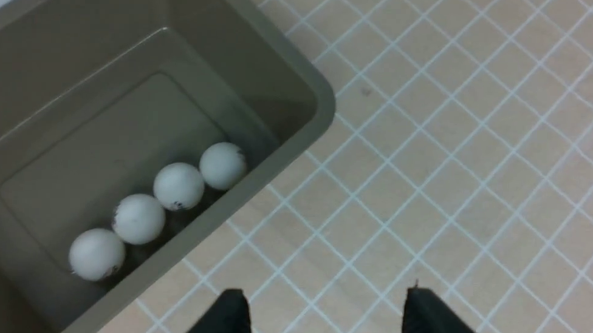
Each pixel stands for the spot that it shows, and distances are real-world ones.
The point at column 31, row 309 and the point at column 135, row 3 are 10.4 inches apart.
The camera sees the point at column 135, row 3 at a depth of 18.9 inches.
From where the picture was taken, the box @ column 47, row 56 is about 17.8 inches away.
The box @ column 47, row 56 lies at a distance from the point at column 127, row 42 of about 3.0 inches.
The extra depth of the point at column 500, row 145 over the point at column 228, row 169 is 2.9 inches.
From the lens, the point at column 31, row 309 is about 16.7 inches away.
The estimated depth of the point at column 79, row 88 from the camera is 19.4 inches.
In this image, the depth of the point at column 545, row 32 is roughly 22.5 inches.
